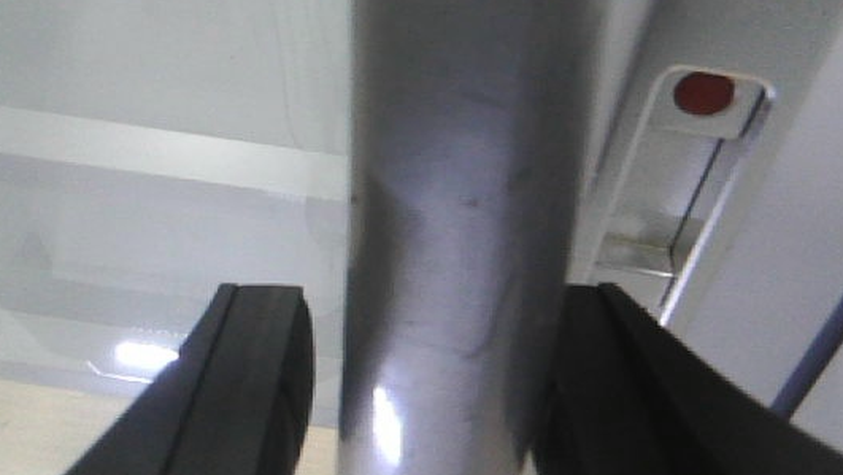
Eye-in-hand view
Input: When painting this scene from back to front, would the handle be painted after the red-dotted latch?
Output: Yes
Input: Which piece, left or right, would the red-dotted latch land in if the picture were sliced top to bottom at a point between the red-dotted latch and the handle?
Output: Right
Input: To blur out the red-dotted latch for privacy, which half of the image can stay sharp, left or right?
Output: Left
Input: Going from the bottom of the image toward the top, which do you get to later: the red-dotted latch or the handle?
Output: The red-dotted latch
